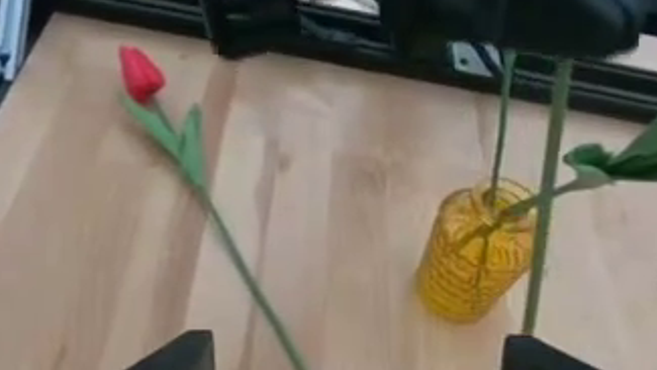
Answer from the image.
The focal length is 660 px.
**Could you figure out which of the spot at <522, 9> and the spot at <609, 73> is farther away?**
The spot at <609, 73>

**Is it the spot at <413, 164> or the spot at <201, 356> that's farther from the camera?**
The spot at <413, 164>

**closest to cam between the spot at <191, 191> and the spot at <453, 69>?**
The spot at <191, 191>

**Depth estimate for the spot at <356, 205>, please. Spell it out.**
Fifty-four centimetres

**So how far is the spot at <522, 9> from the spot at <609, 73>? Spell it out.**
Sixty centimetres

